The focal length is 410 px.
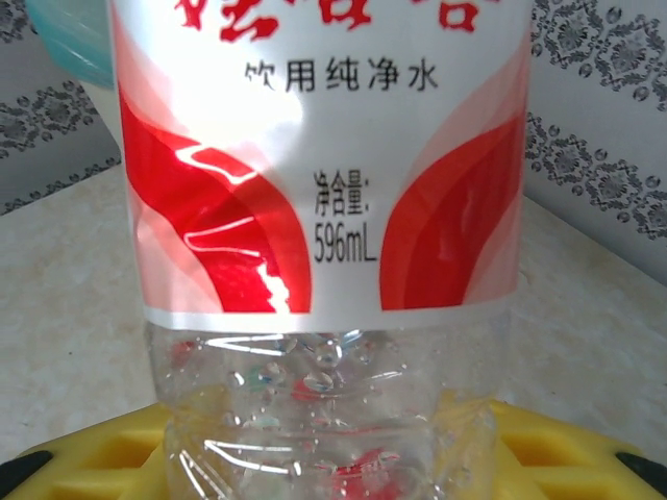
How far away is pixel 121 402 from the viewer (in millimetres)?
396

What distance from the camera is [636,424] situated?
1.258ft

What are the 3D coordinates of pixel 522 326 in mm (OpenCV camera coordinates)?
(206, 79, 445)

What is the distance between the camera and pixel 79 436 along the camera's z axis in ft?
0.224

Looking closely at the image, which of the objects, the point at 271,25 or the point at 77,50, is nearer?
the point at 271,25

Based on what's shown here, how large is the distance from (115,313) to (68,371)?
0.073m

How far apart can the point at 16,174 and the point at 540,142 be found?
73.2 centimetres

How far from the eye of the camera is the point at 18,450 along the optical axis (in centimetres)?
37.1

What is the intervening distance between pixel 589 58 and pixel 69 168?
0.720m

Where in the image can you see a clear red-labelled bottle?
(313, 156)

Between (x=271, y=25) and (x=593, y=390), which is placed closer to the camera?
(x=271, y=25)

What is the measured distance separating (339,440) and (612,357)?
1.564 feet

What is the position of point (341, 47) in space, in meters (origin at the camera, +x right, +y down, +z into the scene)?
(0.001, -0.024, 0.046)

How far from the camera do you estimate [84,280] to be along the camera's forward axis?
1.587 feet

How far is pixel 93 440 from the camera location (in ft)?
0.220

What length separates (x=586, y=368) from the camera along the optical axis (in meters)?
0.417

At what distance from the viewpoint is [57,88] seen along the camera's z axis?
22.09 inches

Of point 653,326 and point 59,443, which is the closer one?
point 59,443
